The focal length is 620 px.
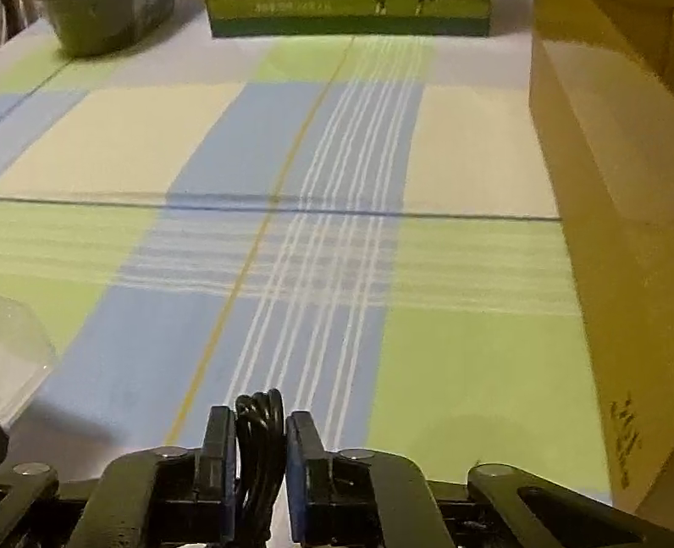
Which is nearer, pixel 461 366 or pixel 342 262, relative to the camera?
pixel 461 366

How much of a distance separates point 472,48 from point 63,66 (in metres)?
0.401

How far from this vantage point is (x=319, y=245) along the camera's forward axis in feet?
1.098

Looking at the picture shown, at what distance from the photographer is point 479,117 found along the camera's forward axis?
435 mm

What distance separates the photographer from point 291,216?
35.7cm

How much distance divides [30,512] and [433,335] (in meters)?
0.224

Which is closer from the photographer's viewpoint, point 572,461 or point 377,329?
point 572,461

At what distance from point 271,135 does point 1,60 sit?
1.327 feet

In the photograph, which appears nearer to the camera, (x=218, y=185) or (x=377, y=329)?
(x=377, y=329)

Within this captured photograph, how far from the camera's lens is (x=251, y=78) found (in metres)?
0.508

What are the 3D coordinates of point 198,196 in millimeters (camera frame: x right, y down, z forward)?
(-83, -47, 377)

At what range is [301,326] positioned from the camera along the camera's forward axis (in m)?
0.289

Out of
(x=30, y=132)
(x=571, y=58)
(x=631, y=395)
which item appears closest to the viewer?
(x=631, y=395)

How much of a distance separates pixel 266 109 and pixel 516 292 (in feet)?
0.829

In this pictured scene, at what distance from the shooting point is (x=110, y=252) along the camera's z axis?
0.339 m

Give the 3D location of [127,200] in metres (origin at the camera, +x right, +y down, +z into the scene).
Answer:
(-0.130, -0.046, 0.380)

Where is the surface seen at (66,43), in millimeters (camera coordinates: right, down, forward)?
(-270, -237, 575)

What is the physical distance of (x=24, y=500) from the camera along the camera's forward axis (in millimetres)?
76

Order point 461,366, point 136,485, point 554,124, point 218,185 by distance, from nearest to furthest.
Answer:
point 136,485, point 461,366, point 554,124, point 218,185

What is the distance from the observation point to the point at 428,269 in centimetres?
31.5

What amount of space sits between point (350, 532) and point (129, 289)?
0.249 metres

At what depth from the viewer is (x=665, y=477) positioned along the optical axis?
163mm

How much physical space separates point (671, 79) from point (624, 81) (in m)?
0.249
